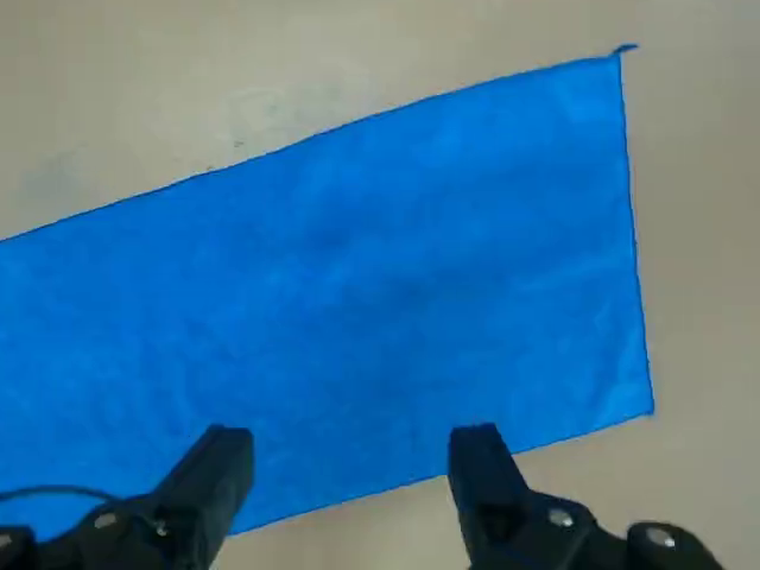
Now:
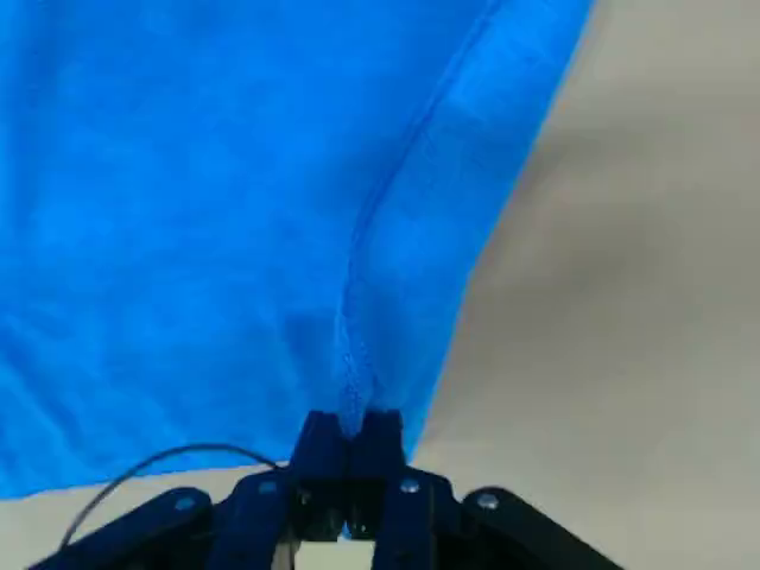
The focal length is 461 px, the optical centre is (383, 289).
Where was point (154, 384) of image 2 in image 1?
[317, 442]
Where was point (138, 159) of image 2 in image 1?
[331, 299]
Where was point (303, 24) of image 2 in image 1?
[436, 227]
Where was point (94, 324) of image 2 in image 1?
[281, 405]
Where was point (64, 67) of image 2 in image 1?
[296, 252]
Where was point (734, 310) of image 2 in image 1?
[662, 354]
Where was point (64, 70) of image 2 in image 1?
[296, 254]
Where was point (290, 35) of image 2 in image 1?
[428, 232]
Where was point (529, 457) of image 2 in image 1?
[561, 460]
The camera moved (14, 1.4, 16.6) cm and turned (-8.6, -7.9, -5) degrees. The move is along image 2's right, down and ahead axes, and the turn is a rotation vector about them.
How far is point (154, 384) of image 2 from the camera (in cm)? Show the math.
Same point in image 1: (317, 442)
Lens distortion: small
Corrected for the turn = (317, 442) rotated by (8.6, 7.9, 5) degrees = (373, 364)
Disparity in x = 373 − 154 = 219 px
Pixels from centre = 373 − 383 = -10 px
Depth = (focal length × move right − pixels from centre × move ahead) / disparity = (461 × 14 − (-10) × 16.6) / 219 = (6454 − (-166)) / 219 = 6620 / 219 = 30.2 cm
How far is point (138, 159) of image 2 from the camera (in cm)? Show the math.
Same point in image 1: (331, 299)
Lens distortion: small
Corrected for the turn = (331, 299) rotated by (8.6, 7.9, 5) degrees = (397, 228)
Disparity in x = 397 − 138 = 259 px
Pixels from centre = 397 − 383 = 14 px
Depth = (focal length × move right − pixels from centre × move ahead) / disparity = (461 × 14 − 14 × 16.6) / 259 = (6454 − 232.4) / 259 = 6221.6 / 259 = 24.0 cm
